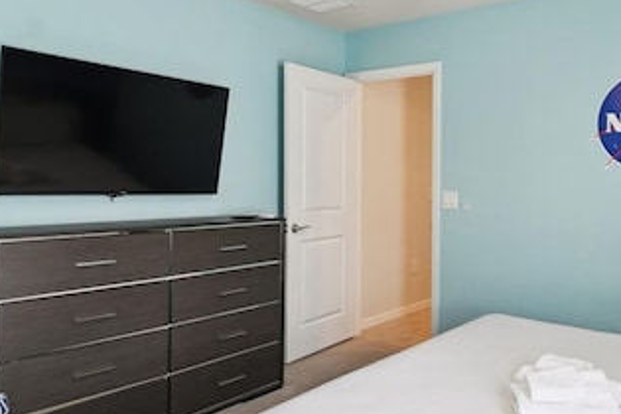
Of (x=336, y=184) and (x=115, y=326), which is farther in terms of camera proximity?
(x=336, y=184)

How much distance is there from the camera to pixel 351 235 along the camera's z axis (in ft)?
14.6

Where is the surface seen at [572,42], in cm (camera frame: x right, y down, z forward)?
(164, -104, 304)

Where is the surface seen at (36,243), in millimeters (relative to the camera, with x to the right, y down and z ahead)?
(-1101, 143, 2591)

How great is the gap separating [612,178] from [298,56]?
2.42m

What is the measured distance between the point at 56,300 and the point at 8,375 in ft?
1.06

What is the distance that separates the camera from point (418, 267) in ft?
18.0

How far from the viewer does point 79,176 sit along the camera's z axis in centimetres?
307

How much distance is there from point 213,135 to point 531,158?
2.04 meters

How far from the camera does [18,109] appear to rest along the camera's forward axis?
2.81m

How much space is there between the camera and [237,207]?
3859 millimetres

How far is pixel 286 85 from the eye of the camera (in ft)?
12.8

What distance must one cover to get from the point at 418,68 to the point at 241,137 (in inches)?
54.0

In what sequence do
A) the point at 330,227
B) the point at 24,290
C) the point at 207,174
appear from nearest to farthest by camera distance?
the point at 24,290 < the point at 207,174 < the point at 330,227

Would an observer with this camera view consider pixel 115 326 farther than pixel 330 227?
No

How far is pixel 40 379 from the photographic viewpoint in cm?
264

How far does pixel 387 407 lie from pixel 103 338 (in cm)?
160

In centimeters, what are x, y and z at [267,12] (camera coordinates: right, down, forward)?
(-27, -139, 391)

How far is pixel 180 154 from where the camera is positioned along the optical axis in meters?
3.44

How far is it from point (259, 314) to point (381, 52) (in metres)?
2.18

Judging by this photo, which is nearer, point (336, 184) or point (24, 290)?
point (24, 290)

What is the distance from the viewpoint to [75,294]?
2720mm

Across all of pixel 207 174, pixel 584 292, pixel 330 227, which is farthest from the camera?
pixel 330 227
